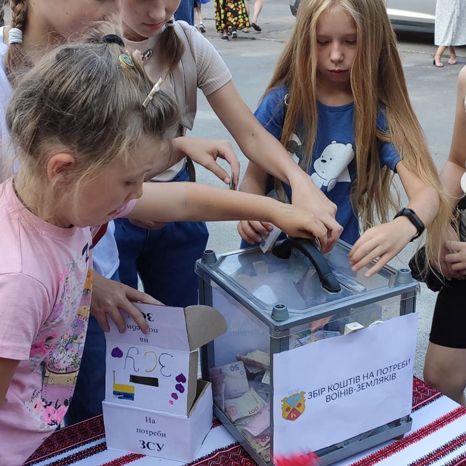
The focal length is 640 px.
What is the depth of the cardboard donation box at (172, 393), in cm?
110.6
